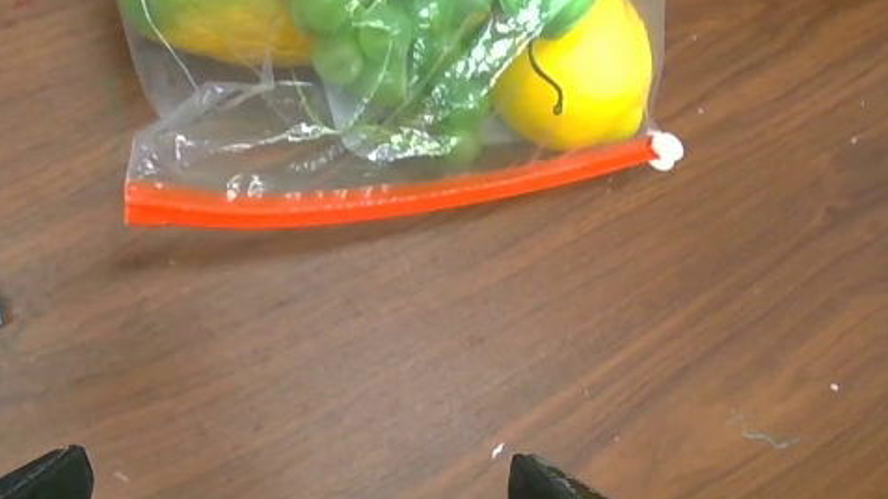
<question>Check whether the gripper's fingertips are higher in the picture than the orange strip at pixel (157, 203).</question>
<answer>No.</answer>
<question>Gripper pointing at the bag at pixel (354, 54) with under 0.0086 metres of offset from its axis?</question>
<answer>No</answer>
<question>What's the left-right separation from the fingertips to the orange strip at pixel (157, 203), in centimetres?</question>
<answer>Just about 4.6 centimetres to the left.</answer>
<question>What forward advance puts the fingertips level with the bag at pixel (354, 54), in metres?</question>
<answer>Estimated 0.154 metres.</answer>
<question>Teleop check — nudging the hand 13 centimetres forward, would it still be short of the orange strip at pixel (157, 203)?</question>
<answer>No</answer>
